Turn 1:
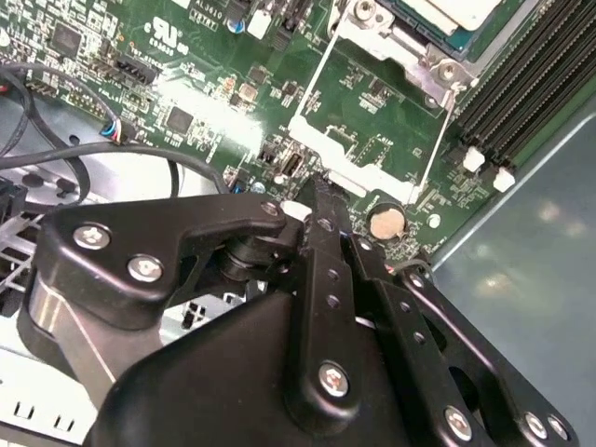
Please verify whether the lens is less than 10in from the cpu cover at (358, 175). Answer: Yes.
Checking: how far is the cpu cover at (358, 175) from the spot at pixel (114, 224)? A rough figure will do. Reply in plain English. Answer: Roughly 4in.
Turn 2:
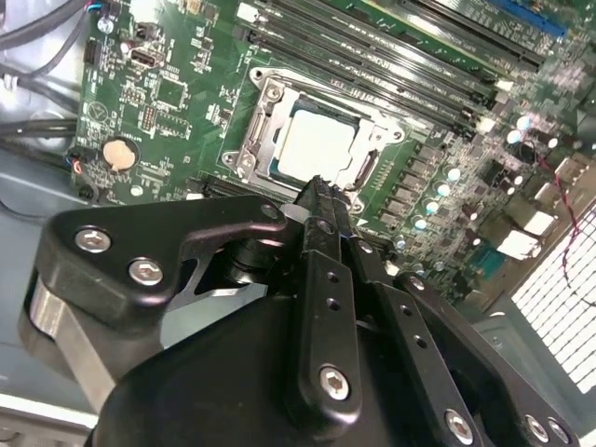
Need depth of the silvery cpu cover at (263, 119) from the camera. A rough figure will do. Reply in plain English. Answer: Somewhere near 9in.
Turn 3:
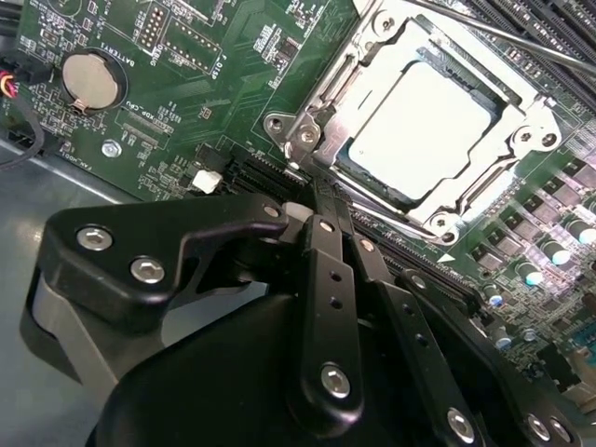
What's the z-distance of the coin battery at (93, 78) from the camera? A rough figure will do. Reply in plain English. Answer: Roughly 5in.
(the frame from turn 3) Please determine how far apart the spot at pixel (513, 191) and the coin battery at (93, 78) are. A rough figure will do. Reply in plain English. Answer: It's about 7in.
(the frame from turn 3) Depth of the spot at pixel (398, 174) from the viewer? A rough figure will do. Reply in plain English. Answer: Approximately 6in.
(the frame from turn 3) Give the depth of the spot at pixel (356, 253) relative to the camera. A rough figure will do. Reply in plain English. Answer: Depth: 5in.
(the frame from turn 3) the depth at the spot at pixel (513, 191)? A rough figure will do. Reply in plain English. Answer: Close to 6in.
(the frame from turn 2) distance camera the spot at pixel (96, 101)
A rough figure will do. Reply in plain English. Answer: Approximately 9in.
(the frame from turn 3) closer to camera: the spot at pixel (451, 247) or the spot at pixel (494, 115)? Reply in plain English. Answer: the spot at pixel (494, 115)
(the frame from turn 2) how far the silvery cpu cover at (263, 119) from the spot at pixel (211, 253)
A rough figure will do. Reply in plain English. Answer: 6in or so.
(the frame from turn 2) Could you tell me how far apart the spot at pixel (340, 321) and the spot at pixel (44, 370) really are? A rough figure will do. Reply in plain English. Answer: That's roughly 5in.
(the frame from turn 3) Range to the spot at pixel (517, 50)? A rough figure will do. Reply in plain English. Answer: 5in or so.
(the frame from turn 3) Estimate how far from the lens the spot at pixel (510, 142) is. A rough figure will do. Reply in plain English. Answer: Somewhere near 6in.
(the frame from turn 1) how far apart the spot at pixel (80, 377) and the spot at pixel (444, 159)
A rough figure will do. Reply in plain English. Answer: Roughly 7in.
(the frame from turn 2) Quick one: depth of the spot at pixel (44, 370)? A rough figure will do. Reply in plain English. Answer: It's 6in away.
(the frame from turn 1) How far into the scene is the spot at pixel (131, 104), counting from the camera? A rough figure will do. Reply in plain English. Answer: That's 7in.
